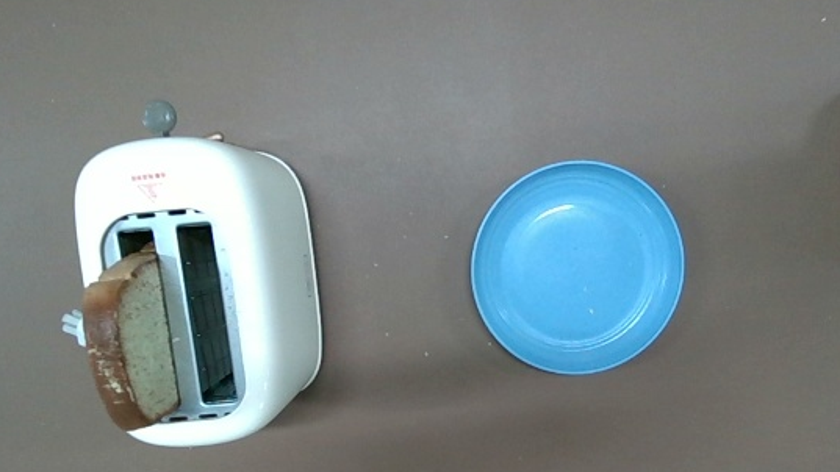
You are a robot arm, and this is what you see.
Judging by the image, how wide do you think the blue plate near (577, 268) is? 0.201 m
From the camera, how far is the blue plate near (577, 268)? 0.579 m
Checking: how far is the slice near (125, 341) from my camera right now? 0.365 m
